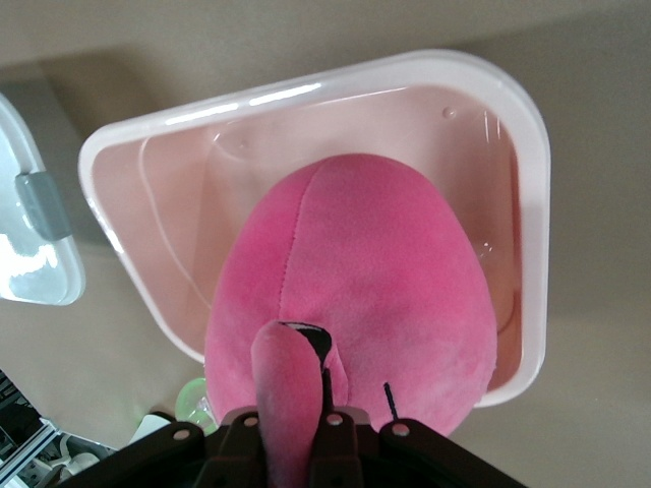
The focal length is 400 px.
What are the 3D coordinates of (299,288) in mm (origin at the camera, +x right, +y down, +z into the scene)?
(-12, 18, 164)

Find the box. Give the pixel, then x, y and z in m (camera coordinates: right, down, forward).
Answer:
(305, 92), at (-0.011, -0.076, 0.193)

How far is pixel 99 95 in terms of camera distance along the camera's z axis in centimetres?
44.2

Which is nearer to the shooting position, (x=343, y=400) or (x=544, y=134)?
(x=343, y=400)

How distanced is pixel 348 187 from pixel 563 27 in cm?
19.8

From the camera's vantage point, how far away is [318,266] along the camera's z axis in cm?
17.0

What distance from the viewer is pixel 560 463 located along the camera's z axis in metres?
0.470

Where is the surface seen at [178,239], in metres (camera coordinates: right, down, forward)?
(-0.147, -0.006, 0.388)

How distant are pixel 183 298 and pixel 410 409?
0.292 m

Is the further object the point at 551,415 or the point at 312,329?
the point at 551,415

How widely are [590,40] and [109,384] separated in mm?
1031

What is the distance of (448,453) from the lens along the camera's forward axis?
9.9 centimetres

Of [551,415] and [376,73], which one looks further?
[551,415]

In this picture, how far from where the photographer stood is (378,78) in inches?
6.95

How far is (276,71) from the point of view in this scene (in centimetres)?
34.9

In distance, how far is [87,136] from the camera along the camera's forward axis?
48.3cm

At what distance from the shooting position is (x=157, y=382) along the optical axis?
0.785 metres

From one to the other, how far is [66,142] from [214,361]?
18.89 inches

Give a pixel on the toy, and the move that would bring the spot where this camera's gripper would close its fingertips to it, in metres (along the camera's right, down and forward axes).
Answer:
(376, 263), offset (0.032, -0.052, 0.010)
